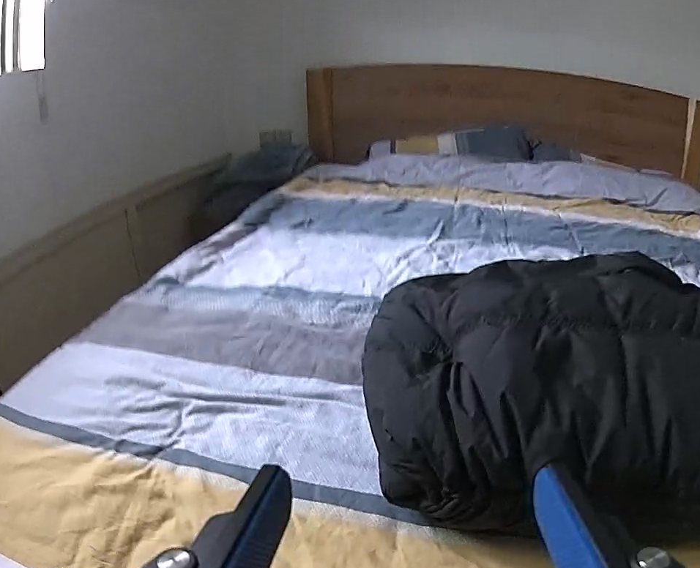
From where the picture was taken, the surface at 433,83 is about 182.6 cm away.
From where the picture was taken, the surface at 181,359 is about 64.0 cm away.
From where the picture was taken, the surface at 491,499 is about 29.7 cm away.
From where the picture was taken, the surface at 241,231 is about 118.6 cm away.
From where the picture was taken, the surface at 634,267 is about 44.1 cm away.
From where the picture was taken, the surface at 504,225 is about 114.4 cm away.
